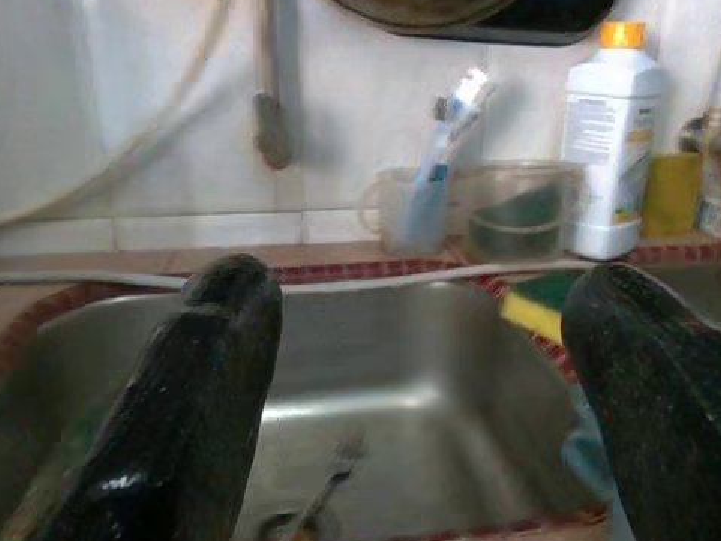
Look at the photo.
closest to lens, the point at x=269, y=114 or the point at x=385, y=352 = The point at x=269, y=114
the point at x=616, y=309 distance from lens = 8.9 cm
camera depth of the small utensil at x=323, y=498 = 52.6 cm
depth reading for the point at x=516, y=273 = 56.6 cm
